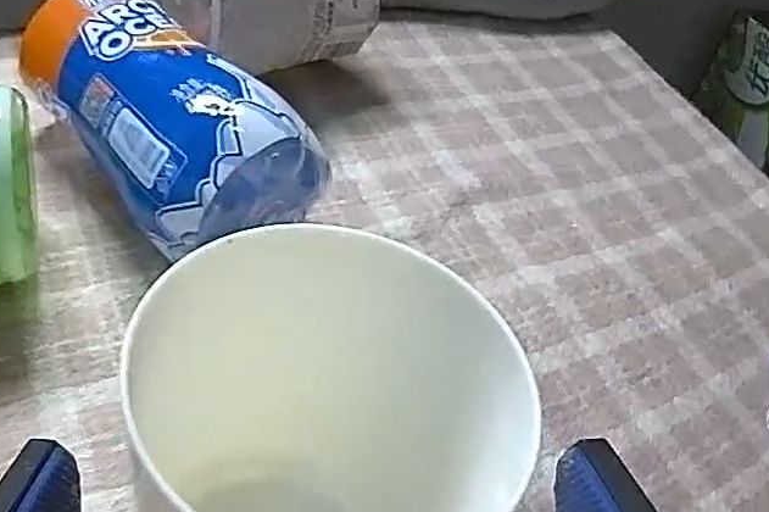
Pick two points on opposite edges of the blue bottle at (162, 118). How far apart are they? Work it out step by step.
Real size ≈ 5.7 cm
Edges: (99, 166), (233, 65)
Size in the image = √((233 - 99)² + (166 - 65)²) = 168 px
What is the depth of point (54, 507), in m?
0.105
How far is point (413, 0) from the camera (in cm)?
42.9
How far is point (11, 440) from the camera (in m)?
0.202
